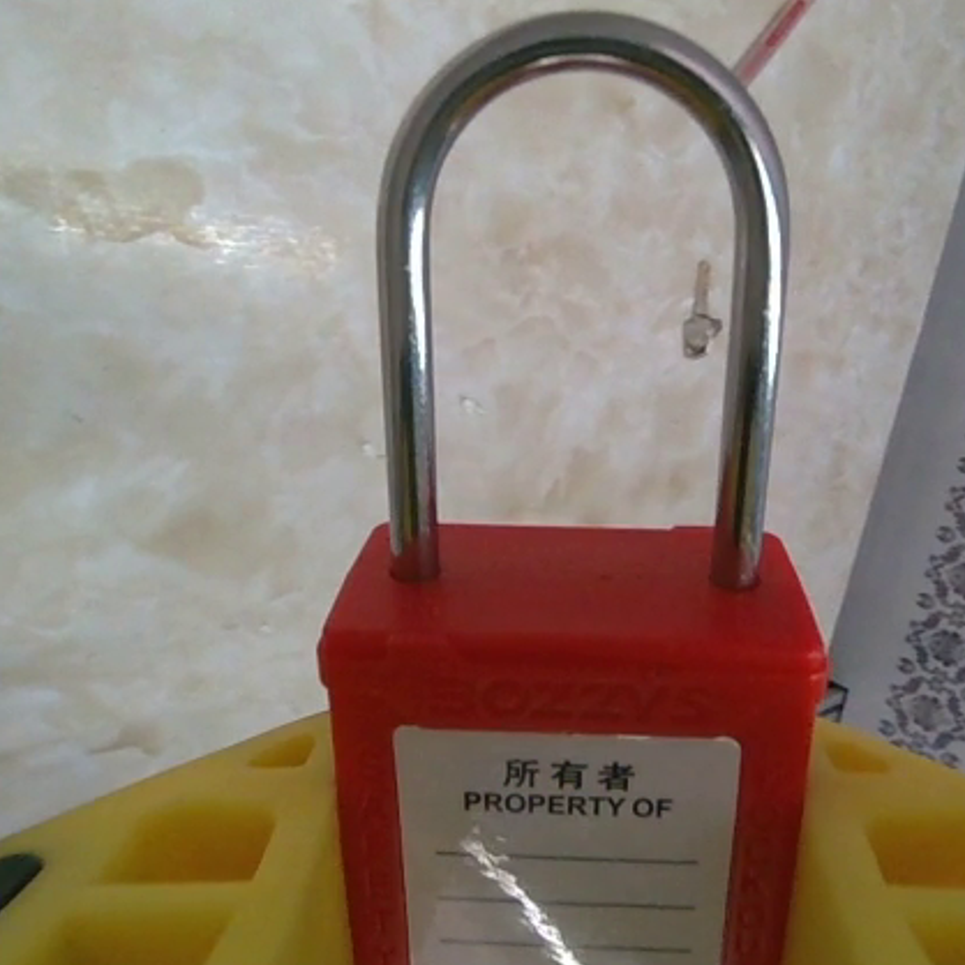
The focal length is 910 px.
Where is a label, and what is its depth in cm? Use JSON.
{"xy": [566, 855], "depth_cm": 7.5}
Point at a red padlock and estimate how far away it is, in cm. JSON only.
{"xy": [571, 709], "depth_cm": 7.0}
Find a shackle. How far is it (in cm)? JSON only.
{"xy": [645, 51], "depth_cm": 6.8}
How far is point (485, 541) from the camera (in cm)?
8.3
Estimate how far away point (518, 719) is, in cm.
7.0
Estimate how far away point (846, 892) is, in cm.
6.2
